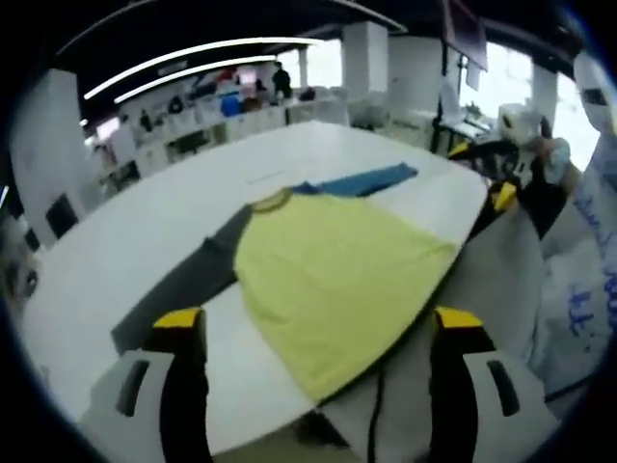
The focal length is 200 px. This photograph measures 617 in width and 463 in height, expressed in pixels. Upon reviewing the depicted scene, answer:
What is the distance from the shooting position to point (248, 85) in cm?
418.8

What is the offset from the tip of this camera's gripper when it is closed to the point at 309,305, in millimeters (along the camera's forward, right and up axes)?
(166, -7, -68)

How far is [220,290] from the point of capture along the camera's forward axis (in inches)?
12.33

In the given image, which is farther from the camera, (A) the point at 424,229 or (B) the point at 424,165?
(B) the point at 424,165

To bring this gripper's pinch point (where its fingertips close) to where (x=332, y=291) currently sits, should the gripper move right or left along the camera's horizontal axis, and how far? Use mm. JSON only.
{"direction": "right", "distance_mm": 27}

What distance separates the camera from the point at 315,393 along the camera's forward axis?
0.188 m

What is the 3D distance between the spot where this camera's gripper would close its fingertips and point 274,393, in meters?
0.178

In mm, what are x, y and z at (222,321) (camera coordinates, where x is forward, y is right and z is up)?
(268, -146, -148)

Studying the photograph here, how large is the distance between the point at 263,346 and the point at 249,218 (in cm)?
30.0

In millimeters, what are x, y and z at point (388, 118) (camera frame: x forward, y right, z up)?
(3115, 1282, 1903)

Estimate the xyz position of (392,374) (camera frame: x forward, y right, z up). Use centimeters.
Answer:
(20.5, 10.1, -19.7)

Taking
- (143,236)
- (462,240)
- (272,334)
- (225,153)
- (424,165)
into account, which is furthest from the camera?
(225,153)

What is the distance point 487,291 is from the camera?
0.269m

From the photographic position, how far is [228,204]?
1.704ft

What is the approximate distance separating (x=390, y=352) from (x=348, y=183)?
17.49 inches

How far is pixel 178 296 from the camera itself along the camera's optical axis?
296 millimetres

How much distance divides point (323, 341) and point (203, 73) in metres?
7.073

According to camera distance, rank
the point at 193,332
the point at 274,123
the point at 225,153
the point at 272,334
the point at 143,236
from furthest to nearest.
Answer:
1. the point at 274,123
2. the point at 225,153
3. the point at 143,236
4. the point at 272,334
5. the point at 193,332

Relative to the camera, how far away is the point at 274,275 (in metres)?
0.335

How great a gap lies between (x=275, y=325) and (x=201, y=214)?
38.2cm

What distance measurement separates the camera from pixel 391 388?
188 mm

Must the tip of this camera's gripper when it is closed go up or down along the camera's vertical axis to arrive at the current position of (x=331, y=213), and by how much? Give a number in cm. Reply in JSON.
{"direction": "up", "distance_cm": 7.8}

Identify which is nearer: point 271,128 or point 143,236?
point 143,236

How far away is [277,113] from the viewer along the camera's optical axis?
2.338 meters

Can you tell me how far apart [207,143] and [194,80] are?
388.0cm

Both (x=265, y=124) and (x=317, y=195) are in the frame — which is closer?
(x=317, y=195)

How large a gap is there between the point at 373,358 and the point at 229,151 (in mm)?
989
